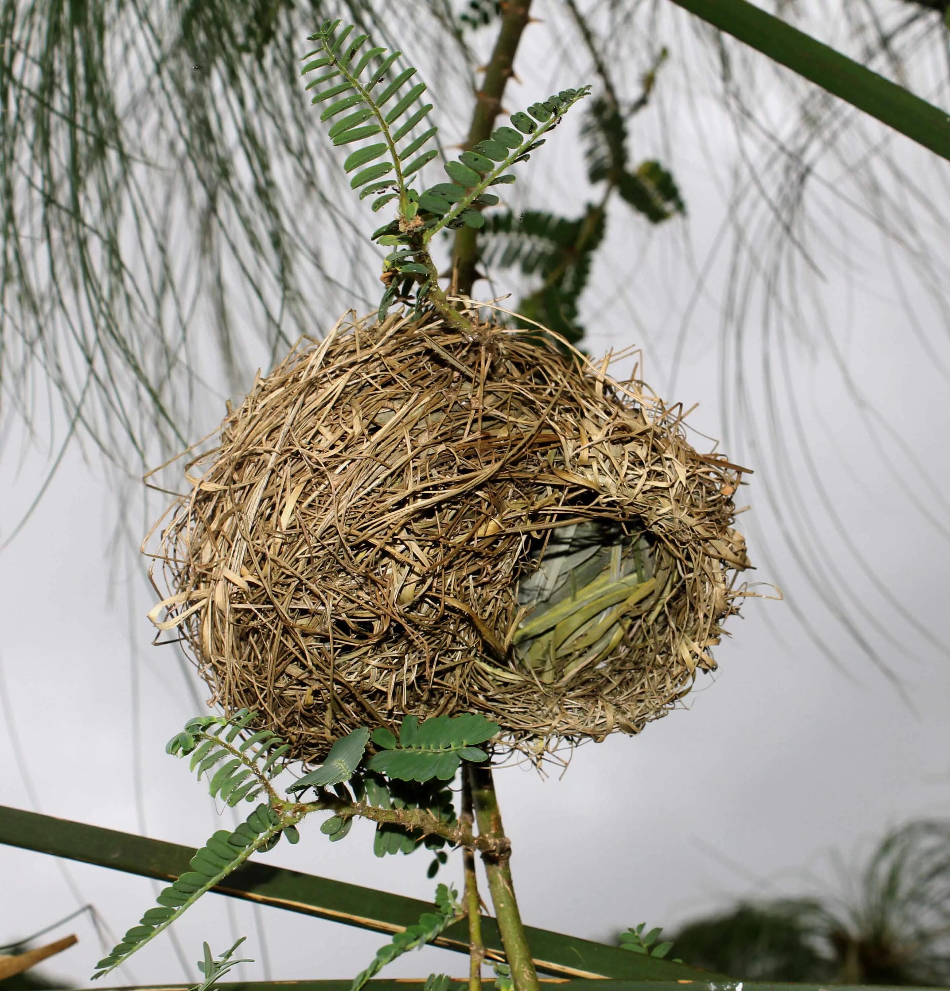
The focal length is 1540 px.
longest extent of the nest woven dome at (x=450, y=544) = 15.0 centimeters
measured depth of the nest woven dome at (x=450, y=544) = 38.7 centimeters
